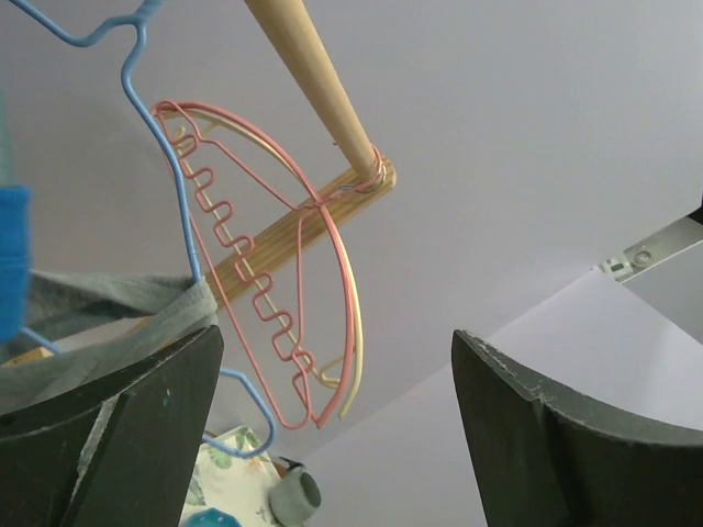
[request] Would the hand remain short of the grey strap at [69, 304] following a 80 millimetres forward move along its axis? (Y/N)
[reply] N.
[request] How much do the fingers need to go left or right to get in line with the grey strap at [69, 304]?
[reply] 145 millimetres left.
